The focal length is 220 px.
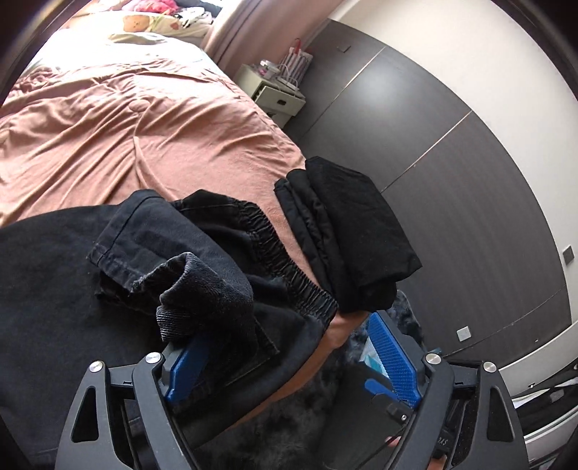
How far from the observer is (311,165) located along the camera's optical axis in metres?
0.419

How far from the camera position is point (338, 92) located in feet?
3.877

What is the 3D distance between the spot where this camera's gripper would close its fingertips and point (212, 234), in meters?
0.162

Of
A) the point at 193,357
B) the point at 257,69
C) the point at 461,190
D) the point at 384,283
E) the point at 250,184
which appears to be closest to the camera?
the point at 193,357

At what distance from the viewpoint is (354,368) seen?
2.615ft

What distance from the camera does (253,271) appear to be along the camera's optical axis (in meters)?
0.279

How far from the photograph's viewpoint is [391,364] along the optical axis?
79mm

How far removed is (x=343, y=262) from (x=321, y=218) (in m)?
0.086

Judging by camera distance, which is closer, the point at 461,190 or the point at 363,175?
the point at 363,175

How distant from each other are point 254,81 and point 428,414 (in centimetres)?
153.9

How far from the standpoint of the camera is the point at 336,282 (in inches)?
14.16

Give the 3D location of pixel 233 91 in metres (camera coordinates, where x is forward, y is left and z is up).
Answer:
(0.627, 0.201, 0.570)

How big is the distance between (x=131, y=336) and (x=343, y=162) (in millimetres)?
1427

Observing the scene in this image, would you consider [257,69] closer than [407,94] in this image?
No

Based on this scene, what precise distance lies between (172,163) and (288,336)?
0.342m

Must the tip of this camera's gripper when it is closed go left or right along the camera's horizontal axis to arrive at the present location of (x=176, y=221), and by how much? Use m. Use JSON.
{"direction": "left", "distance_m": 0.101}

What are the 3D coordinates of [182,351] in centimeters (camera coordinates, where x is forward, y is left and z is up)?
(7.4, 4.2, -4.0)

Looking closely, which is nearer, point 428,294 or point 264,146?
point 264,146

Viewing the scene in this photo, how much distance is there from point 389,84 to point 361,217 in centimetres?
119.7

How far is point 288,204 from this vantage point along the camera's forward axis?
0.427 meters

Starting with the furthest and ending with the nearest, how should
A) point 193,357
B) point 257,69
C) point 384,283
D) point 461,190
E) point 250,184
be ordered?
point 257,69
point 461,190
point 250,184
point 384,283
point 193,357

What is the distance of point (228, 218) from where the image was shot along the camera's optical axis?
0.891ft

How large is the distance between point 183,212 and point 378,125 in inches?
50.99

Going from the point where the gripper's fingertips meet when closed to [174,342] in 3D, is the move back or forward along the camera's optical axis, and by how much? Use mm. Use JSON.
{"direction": "back", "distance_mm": 51}

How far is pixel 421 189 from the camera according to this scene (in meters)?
1.048

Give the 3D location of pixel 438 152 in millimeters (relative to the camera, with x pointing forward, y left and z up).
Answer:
(917, -806, 536)

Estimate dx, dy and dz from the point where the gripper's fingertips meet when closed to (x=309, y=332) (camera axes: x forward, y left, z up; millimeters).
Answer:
(132, -25, -66)
